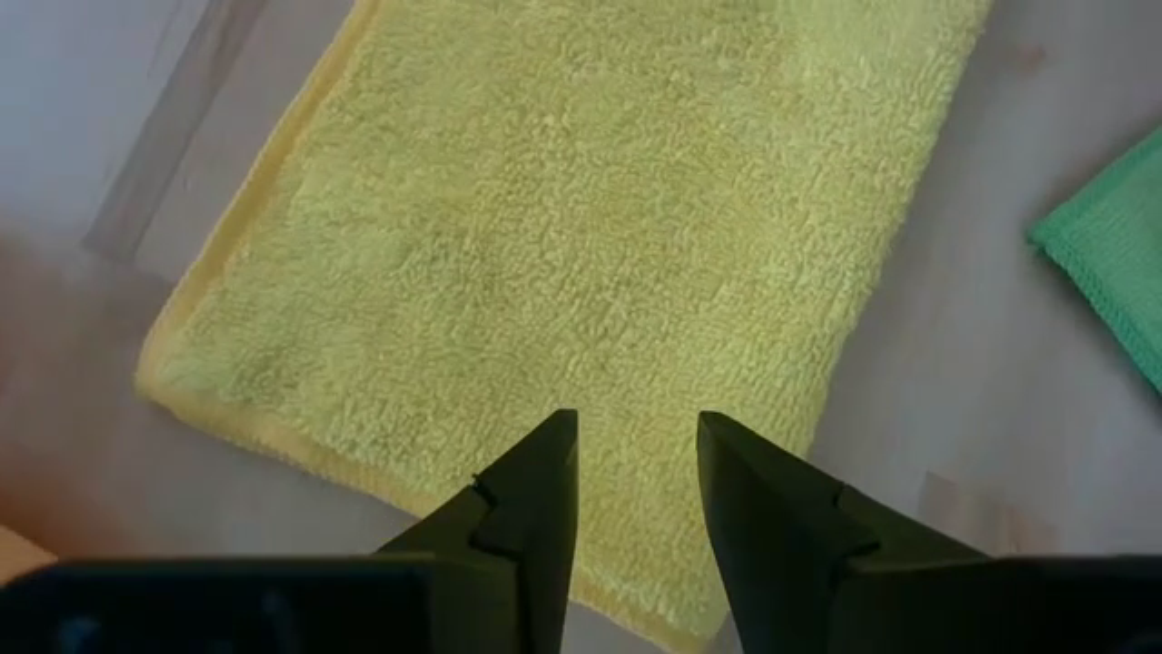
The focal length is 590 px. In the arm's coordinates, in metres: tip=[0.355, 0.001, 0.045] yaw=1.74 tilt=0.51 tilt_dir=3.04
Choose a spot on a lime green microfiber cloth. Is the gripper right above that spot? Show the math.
Lime green microfiber cloth: pixel (1099, 235)
Where the gripper would land: (604, 430)
Gap right in the image ≈ 0.142 m
Gap up in the image ≈ 0.054 m
Image right, in the arm's axes = (cos(yaw), sin(yaw)) = (cos(1.74), sin(1.74)) = (-0.168, 0.986)
Image up, in the arm's axes = (-sin(yaw), cos(yaw)) = (-0.986, -0.168)
Move = gap right × image right + gap up × image up = 0.142 × (-0.168, 0.986) + 0.054 × (-0.986, -0.168) = (-0.077, 0.131) m
New position = tip + move = (0.355, 0.001) + (-0.077, 0.131) = (0.278, 0.132) m
Length of the move = √((-0.077)² + 0.131²) = 0.152 m
Lined up (within 0.02 m)? 0.152 ≥ 0.02, so no
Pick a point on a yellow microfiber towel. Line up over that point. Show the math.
Yellow microfiber towel: pixel (567, 211)
Where the gripper would land: (604, 430)
Gap right in the image ≈ -0.010 m
Gap up in the image ≈ 0.055 m
Image right, in the arm's axes = (cos(yaw), sin(yaw)) = (cos(1.74), sin(1.74)) = (-0.168, 0.986)
Image up, in the arm's axes = (-sin(yaw), cos(yaw)) = (-0.986, -0.168)
Move = gap right × image right + gap up × image up = -0.010 × (-0.168, 0.986) + 0.055 × (-0.986, -0.168) = (-0.053, -0.019) m
New position = tip + move = (0.355, 0.001) + (-0.053, -0.019) = (0.302, -0.018) m
Length of the move = √((-0.053)² + (-0.019)²) = 0.056 m
Lined up before the move (within 0.02 m)? 0.056 ≥ 0.02, so no
